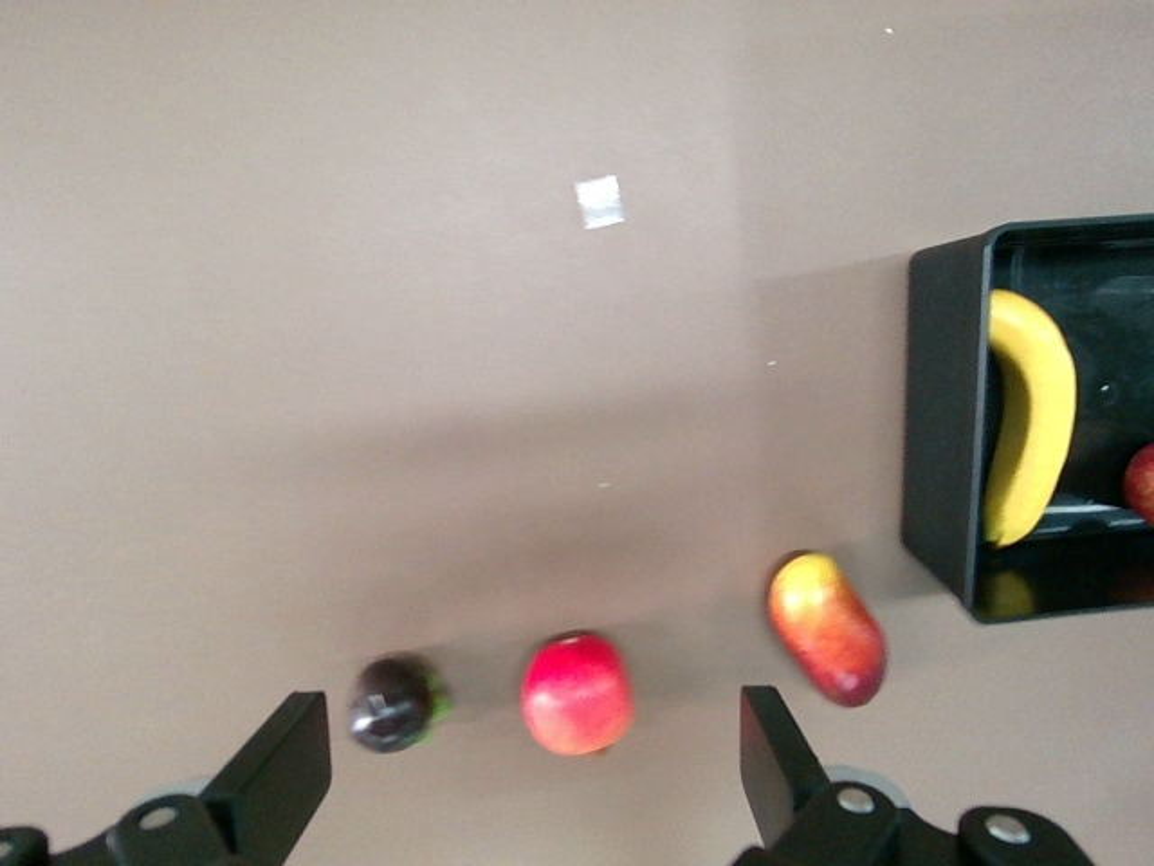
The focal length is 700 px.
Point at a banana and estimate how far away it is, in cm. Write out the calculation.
Pixel: (1028, 343)
Endpoints: (1028, 532), (1034, 301)
Apparent size = √((1034 − 1028)² + (532 − 301)²) = 231 px
Real size ≈ 16.5 cm
Depth = focal length × real size / apparent size = 700 × 16.5 / 231 = 50.0 cm
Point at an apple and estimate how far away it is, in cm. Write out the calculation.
Pixel: (574, 690)
Endpoints: (566, 635), (585, 753)
Apparent size = √((585 − 566)² + (753 − 635)²) = 120 px
Real size ≈ 7.8 cm
Depth = focal length × real size / apparent size = 700 × 7.8 / 120 = 45.5 cm
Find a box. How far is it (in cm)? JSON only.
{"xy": [1088, 269], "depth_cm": 49.0}
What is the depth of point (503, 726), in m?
0.54
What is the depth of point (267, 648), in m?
0.51
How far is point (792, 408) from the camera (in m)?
0.50
